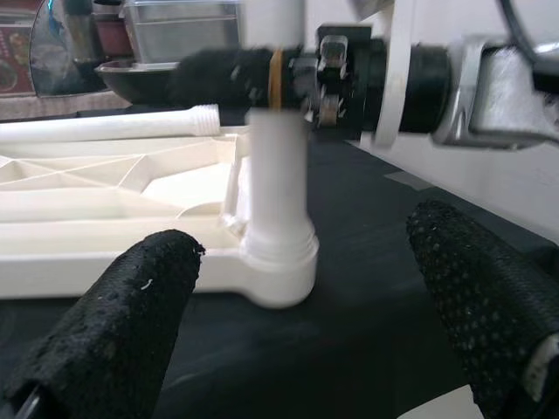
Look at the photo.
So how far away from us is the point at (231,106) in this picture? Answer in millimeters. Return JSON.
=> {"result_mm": 190}
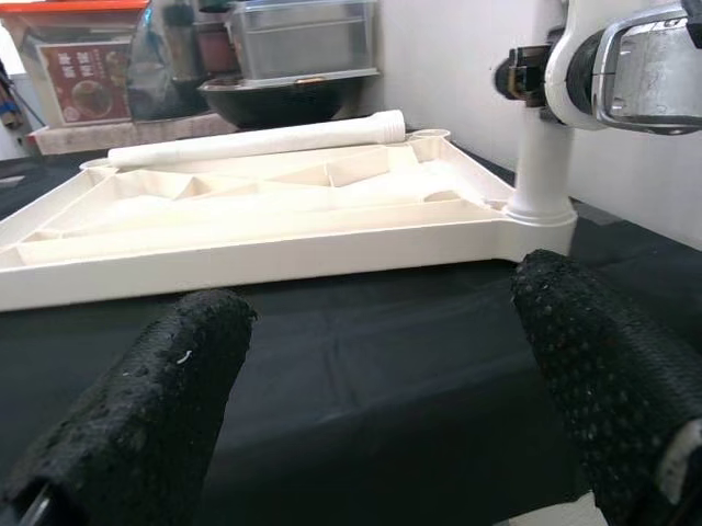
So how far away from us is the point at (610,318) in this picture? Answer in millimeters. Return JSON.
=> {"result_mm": 72}
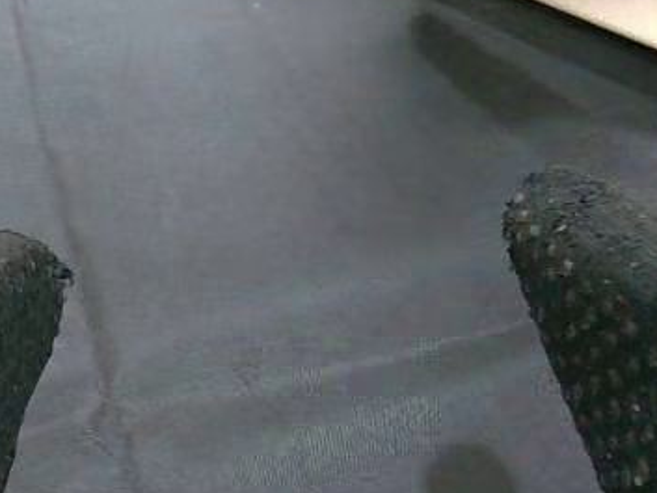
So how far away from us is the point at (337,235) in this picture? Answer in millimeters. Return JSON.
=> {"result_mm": 209}
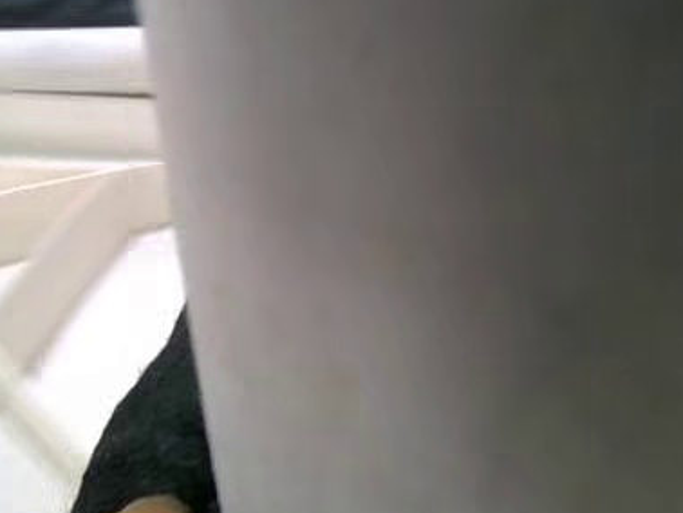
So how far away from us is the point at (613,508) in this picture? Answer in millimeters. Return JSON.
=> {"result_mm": 64}
